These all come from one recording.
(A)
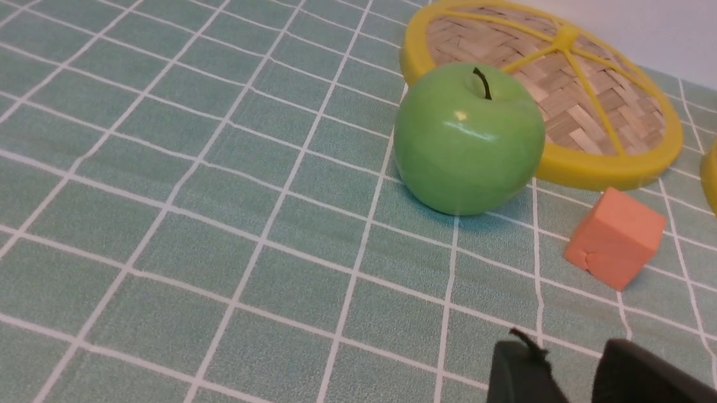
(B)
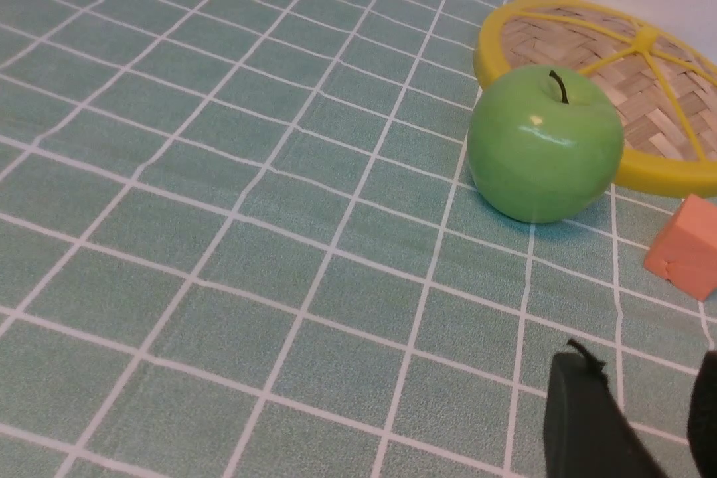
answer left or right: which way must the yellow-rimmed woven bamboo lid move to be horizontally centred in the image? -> left
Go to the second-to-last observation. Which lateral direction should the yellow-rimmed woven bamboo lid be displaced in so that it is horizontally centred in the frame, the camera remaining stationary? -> left
